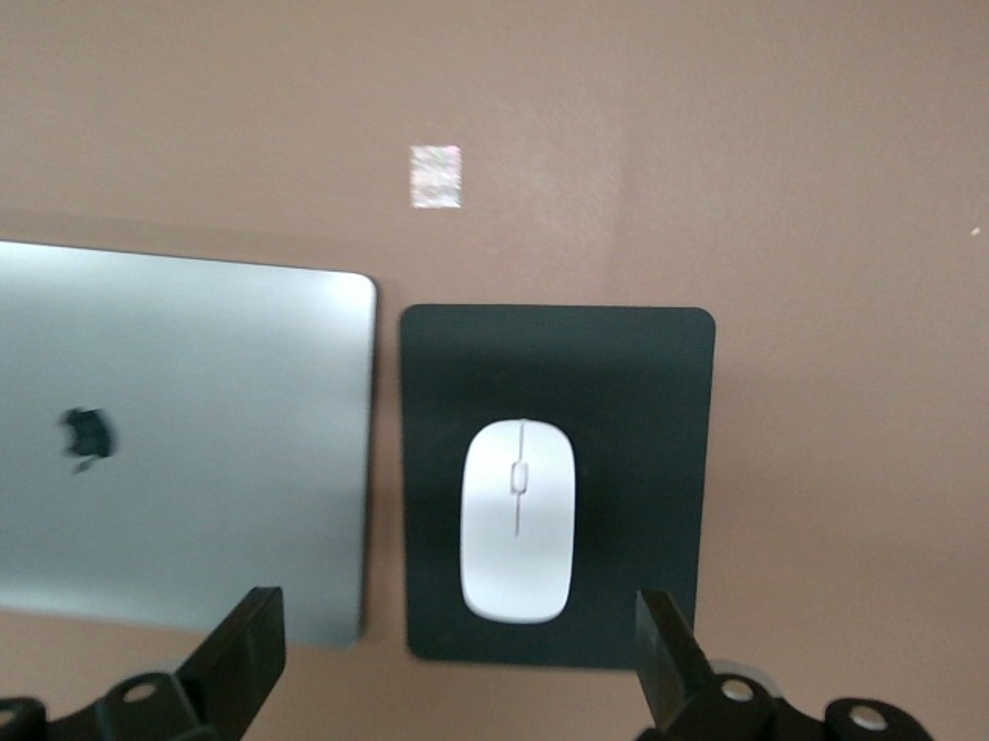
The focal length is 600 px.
Along its own axes, the gripper should go toward the small pale scrap at [435, 181] by 22 mm left and 148 mm up.
The mouse at [519, 471] is located 152 mm from the end effector's fingertips.
Along where the gripper points, the separation between its tips and the small pale scrap at [435, 181] is 149 mm.
